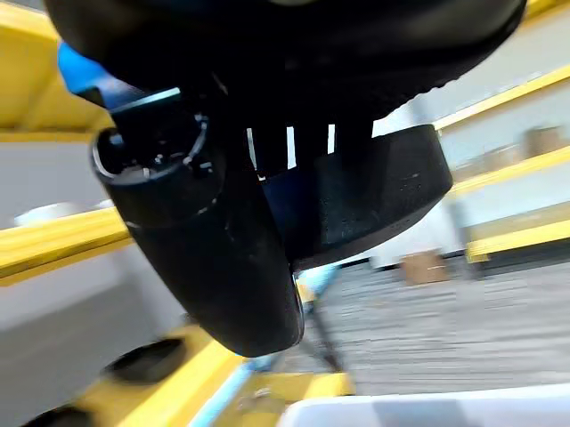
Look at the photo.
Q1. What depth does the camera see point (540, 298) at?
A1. 55.0in

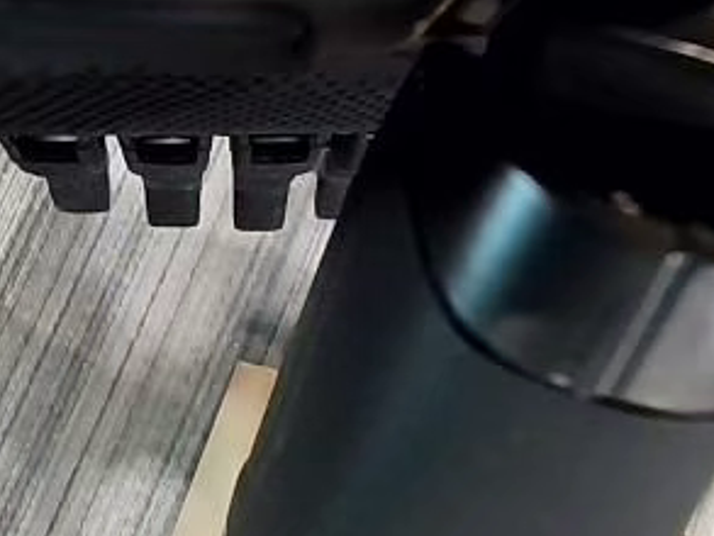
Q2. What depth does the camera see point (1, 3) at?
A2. 2.2in

